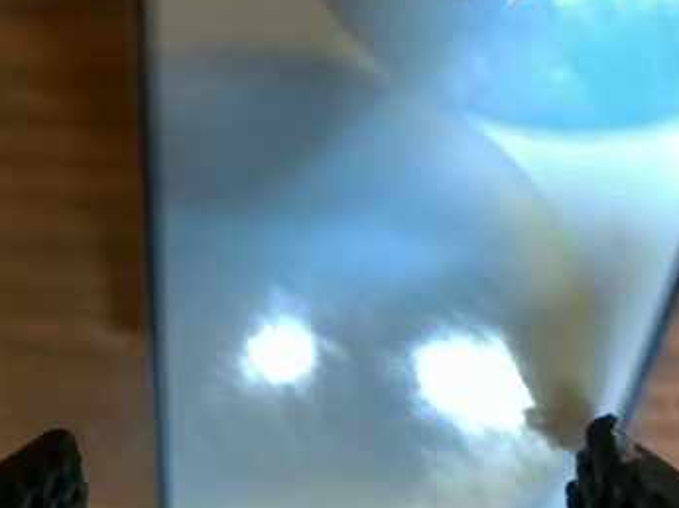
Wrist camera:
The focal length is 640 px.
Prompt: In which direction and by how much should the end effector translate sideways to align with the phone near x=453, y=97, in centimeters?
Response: 2.0 centimeters right

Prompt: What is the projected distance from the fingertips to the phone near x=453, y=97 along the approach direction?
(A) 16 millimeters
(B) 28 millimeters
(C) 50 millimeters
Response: (A)

